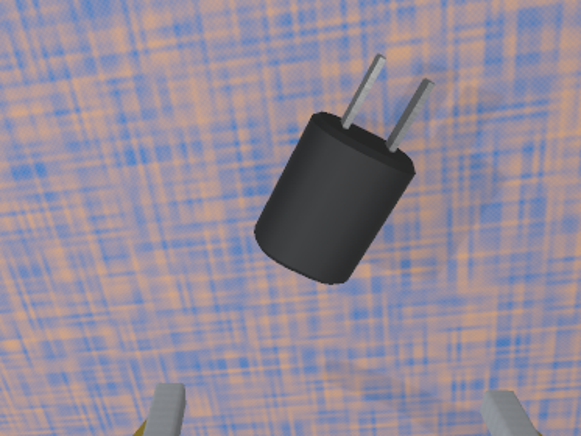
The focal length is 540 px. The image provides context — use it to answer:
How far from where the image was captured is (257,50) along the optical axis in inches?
5.47

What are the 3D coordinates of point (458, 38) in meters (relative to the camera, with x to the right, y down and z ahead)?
(0.041, -0.044, 0.138)

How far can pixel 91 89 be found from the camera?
0.14 metres

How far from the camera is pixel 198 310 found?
0.17m

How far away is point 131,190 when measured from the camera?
153mm

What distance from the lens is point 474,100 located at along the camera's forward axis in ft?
0.47

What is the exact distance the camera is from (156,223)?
0.513 feet

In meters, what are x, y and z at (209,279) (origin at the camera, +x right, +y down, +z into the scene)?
(-0.025, 0.019, 0.163)

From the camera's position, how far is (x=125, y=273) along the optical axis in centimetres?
16.2

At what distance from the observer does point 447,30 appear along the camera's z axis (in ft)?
0.45
